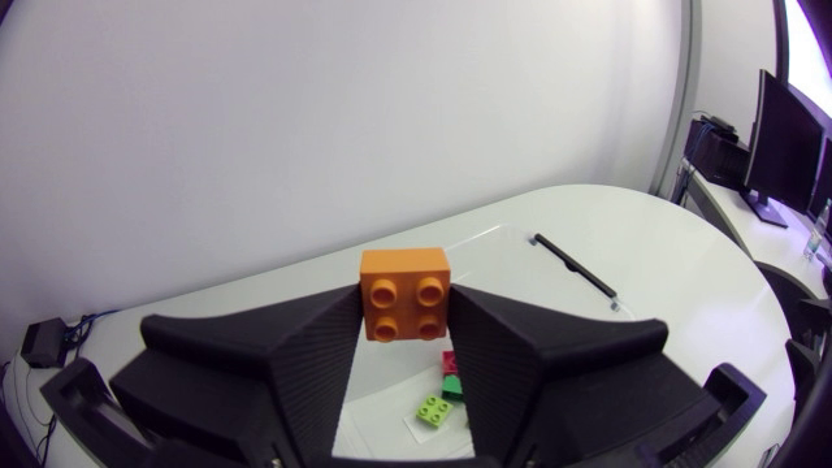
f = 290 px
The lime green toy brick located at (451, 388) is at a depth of 29.7 centimeters.
